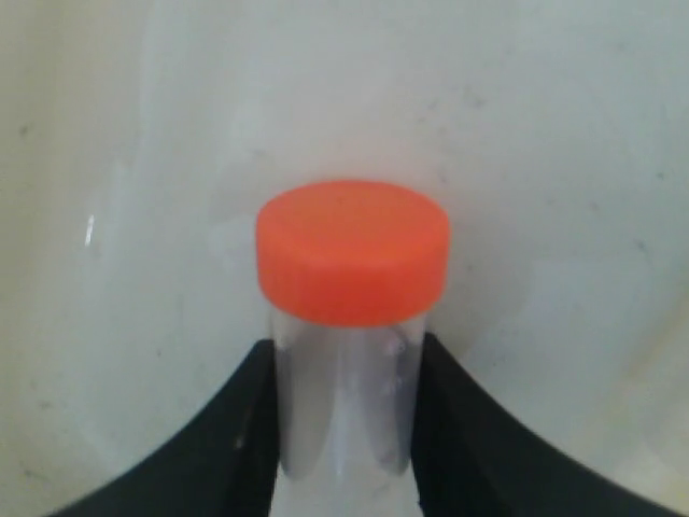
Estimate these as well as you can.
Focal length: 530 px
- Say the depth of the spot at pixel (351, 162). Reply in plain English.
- Maybe 9.7cm.
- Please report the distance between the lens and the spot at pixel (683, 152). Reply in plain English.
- The camera is 9.6cm from the spot at pixel (683, 152).
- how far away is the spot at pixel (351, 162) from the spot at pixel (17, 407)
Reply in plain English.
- Around 10.5cm.
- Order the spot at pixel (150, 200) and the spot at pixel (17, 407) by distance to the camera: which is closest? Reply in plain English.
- The closer one is the spot at pixel (150, 200).
